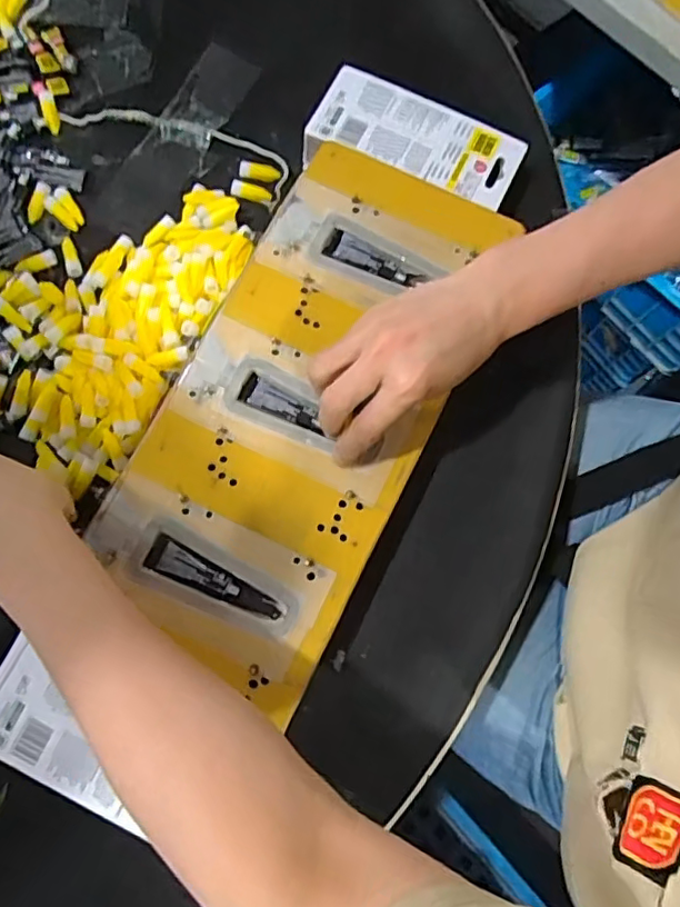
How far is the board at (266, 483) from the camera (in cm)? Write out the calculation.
Endpoints: (411, 177), (180, 644)
Physical span: about 35.4 cm
Span in pixels = sqrt((411 - 180)^2 + (644 - 177)^2) = 521 px
Focal length: about 620 px
Distance from the camera = focal length * physical span / span in pixels = 620 * 35.4 / 521 = 42.1 cm
